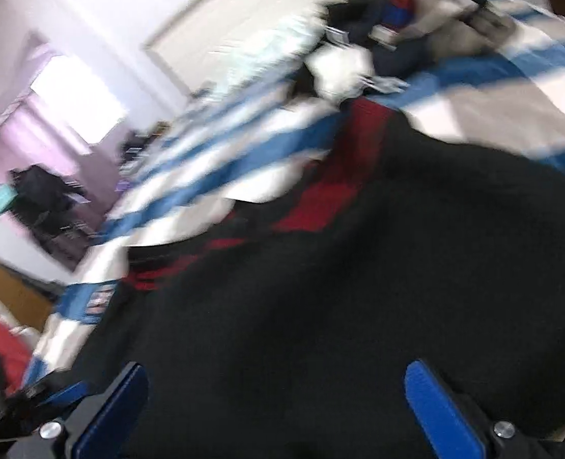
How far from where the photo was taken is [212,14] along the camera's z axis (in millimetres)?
1492

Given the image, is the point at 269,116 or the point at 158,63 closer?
the point at 269,116

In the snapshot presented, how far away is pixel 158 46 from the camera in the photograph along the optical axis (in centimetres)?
168.9

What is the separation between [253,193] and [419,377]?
463 mm

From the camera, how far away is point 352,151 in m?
0.29

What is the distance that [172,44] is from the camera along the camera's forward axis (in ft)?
5.48

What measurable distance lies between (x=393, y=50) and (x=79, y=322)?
3.052 ft

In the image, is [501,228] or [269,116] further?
[269,116]

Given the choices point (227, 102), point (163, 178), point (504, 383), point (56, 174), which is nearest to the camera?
point (504, 383)

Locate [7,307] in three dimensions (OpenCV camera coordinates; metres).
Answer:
(-1.855, 0.429, 1.461)

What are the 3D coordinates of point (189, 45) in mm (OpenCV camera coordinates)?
(-560, -1178, 1665)

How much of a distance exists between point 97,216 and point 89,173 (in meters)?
0.62

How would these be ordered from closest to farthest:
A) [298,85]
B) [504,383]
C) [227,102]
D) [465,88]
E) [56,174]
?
[504,383] → [465,88] → [298,85] → [227,102] → [56,174]

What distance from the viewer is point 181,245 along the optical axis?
0.41 metres

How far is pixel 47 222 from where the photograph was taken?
221.3 centimetres

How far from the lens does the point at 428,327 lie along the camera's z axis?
0.563 ft

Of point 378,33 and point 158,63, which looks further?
point 158,63

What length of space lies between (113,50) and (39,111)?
264.4 centimetres

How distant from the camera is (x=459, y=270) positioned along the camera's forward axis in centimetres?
18.4

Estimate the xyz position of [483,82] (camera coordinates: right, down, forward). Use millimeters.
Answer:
(293, -230, 359)

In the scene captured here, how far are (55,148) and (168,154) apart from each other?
3485 mm

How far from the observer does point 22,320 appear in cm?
152.9

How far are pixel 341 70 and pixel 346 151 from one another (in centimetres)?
40.9
